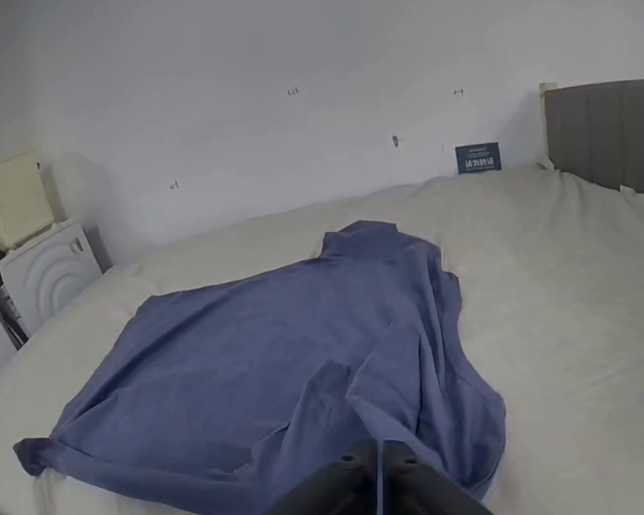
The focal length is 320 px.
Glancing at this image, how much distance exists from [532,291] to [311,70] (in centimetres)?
111.8

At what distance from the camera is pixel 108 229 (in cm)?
152.7

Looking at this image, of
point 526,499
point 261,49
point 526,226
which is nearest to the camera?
point 526,499

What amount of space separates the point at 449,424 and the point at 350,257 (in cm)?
36.4

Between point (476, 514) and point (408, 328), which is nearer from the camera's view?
point (476, 514)

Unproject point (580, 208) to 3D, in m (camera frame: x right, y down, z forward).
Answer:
(0.510, -0.121, 0.491)

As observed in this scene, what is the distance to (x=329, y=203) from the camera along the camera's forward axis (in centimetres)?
114.8

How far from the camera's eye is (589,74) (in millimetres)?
839

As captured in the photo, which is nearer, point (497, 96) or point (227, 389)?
point (227, 389)

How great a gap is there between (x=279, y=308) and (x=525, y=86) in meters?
1.209

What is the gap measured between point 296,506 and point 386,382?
0.208 meters

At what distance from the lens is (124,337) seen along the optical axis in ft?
1.791

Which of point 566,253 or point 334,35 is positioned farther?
point 334,35

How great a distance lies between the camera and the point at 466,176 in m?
1.041

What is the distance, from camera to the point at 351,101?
111.6cm

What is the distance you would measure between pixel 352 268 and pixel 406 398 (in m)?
0.292

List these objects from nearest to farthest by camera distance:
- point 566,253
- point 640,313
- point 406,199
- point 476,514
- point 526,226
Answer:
point 476,514, point 640,313, point 566,253, point 526,226, point 406,199

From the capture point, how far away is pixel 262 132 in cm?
121.7

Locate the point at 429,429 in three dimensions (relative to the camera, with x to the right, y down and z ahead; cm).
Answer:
(8.1, 13.4, 21.1)

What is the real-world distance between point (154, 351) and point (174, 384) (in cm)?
12.6

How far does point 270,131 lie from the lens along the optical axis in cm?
121.0

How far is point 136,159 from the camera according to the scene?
1347 millimetres

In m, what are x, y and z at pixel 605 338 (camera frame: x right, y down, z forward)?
(0.281, 0.073, 0.222)
